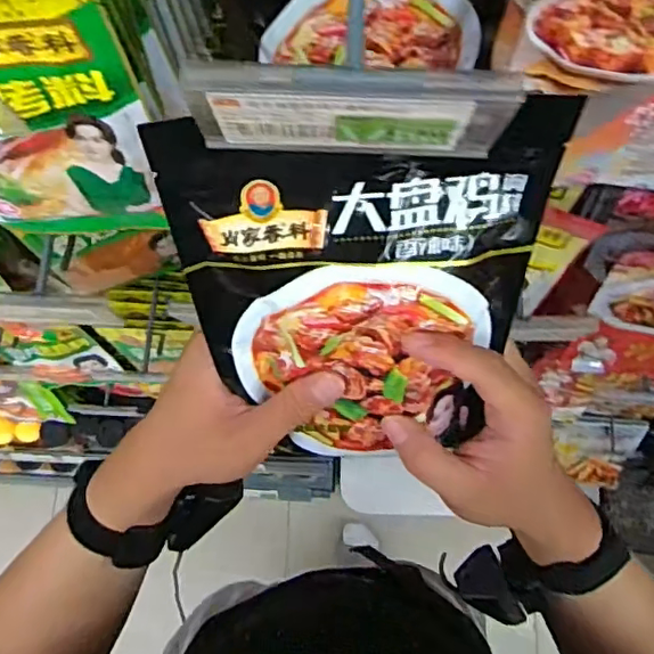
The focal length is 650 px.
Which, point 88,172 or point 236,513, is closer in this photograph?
point 88,172

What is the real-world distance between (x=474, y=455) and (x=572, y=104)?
18.5cm

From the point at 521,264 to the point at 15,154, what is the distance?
0.257 m

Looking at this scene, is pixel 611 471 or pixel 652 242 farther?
pixel 611 471

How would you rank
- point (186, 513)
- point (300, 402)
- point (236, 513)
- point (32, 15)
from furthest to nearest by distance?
1. point (236, 513)
2. point (186, 513)
3. point (300, 402)
4. point (32, 15)

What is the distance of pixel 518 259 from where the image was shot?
296 millimetres

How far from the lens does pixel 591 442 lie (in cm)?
118.7

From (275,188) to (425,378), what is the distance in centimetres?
12.5

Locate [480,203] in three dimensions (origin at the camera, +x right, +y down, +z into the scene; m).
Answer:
(0.064, -0.052, 0.271)

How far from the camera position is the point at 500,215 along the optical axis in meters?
0.274

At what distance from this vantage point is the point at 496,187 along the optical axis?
267 mm

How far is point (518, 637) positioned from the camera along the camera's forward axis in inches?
26.74

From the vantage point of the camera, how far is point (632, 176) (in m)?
0.384

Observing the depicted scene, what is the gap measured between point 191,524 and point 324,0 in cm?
33.0

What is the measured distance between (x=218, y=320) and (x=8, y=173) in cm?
14.5

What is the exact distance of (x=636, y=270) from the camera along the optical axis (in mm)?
505

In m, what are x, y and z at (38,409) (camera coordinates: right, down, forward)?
(-0.458, 0.131, 1.027)

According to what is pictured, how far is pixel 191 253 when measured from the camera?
10.80 inches

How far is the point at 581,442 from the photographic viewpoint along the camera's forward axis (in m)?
1.189

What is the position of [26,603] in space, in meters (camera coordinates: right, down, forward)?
(-0.183, 0.168, 0.394)

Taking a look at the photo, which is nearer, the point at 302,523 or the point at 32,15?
the point at 32,15

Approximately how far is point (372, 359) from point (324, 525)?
1231 millimetres

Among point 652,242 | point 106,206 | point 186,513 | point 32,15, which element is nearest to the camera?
point 32,15
